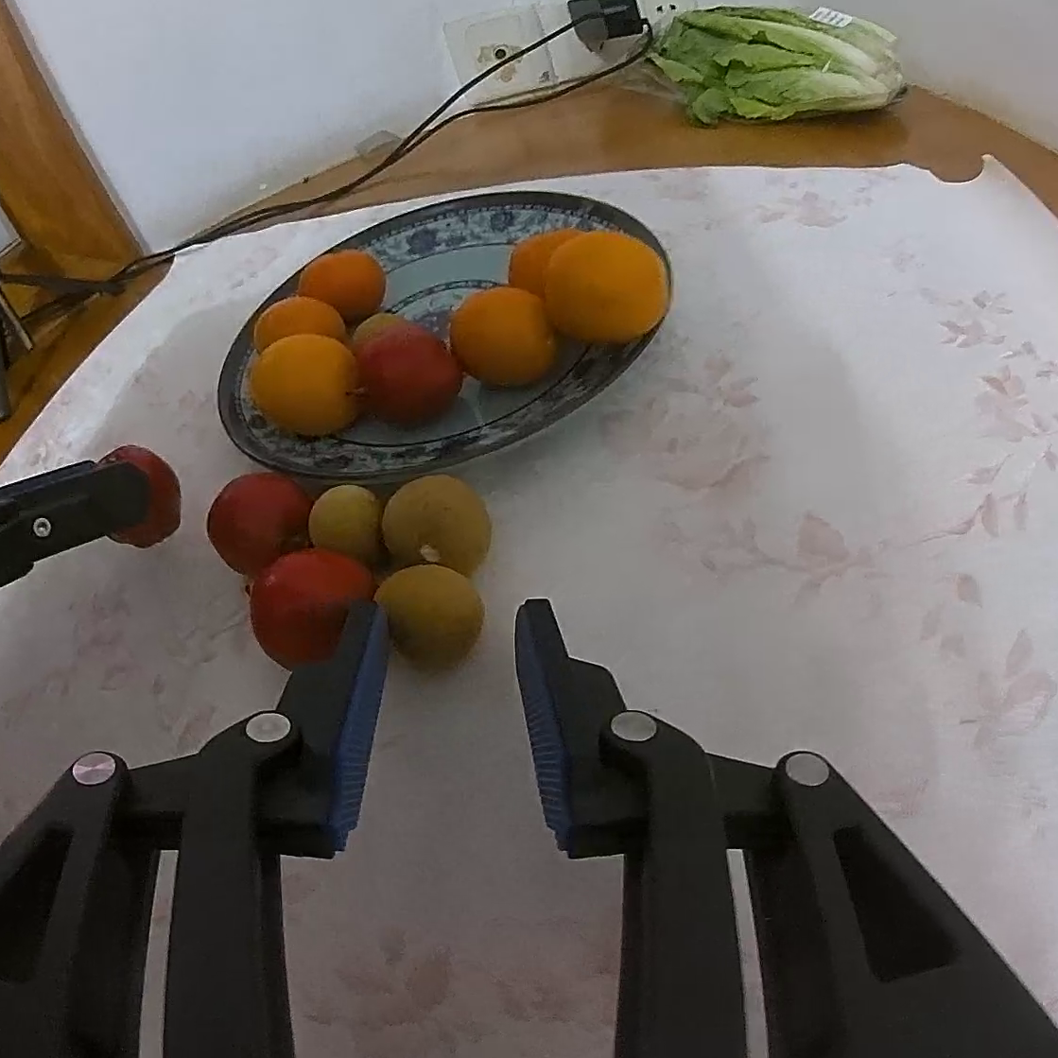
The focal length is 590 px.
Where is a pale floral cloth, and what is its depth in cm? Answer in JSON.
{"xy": [886, 512], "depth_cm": 12.2}
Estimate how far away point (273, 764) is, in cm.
7.0
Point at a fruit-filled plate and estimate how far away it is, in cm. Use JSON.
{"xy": [440, 252], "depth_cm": 26.3}
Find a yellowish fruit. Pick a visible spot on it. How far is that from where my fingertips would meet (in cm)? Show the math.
Where the fingertips would meet: pixel (458, 629), depth ≈ 12.9 cm
Yellowish fruit: pixel (303, 381), depth ≈ 18.0 cm
Ahead = object depth − fingertip depth = 18.0 − 12.9 = 5.1 cm
Right of the fingertips ≈ -4.9 cm
Down from the fingertips ≈ -6.4 cm
Distance = √(ahead² + right² + down²) = √(5.1² + (-4.9)² + (-6.4)²) = 9.5 cm
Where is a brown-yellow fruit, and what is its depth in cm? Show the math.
Position in the image: (434, 611)
Opposite edges: (414, 566), (455, 664)
Apparent span = √((455 − 414)² + (664 − 566)²) = 106 px
Real span ≈ 2.4 cm
Distance from the camera = focal length × real span / apparent span = 590 × 2.4 / 106 = 13.4 cm
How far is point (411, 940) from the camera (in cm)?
9.4
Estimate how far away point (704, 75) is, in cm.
33.1
